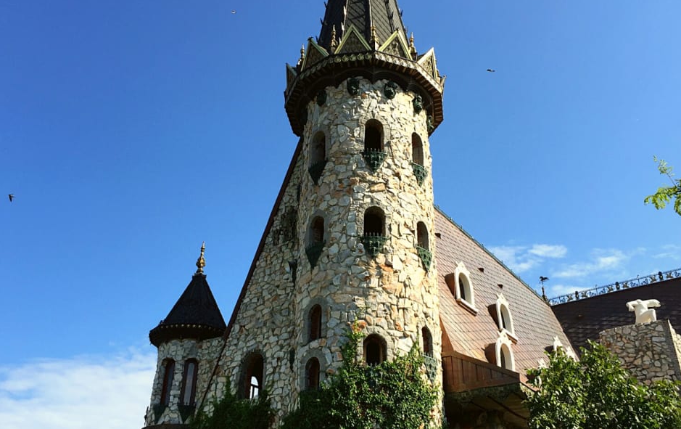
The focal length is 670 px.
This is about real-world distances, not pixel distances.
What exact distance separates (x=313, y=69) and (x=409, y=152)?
4.30 meters

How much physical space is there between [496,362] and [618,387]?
577 cm

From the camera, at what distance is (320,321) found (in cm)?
1877

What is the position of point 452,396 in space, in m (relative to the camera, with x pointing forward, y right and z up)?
(18.62, 3.11, -5.07)

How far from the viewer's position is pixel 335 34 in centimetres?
2306

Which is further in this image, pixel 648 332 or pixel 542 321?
pixel 542 321

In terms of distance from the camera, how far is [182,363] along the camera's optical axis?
2412 cm

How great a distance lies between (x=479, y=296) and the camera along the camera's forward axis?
27.0 meters

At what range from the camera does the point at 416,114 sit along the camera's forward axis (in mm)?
22344

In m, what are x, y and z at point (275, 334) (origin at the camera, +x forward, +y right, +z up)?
(21.66, -2.07, -3.85)

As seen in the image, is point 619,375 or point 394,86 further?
point 394,86

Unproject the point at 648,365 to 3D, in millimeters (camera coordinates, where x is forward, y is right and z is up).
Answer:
(23308, 10847, -5309)

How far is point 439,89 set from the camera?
2308 centimetres

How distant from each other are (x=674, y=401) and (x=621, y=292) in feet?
82.8

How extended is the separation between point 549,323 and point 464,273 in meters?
12.7

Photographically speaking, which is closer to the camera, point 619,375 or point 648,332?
point 619,375

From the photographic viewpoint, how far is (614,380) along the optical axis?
1715cm

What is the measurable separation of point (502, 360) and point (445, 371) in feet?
16.5

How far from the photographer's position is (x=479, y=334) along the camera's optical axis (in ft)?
76.6

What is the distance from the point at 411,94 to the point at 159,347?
1290 cm

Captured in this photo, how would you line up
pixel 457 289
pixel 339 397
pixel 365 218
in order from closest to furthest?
pixel 339 397 → pixel 365 218 → pixel 457 289

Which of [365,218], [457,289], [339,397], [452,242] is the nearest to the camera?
[339,397]

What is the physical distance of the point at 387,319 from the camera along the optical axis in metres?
17.9
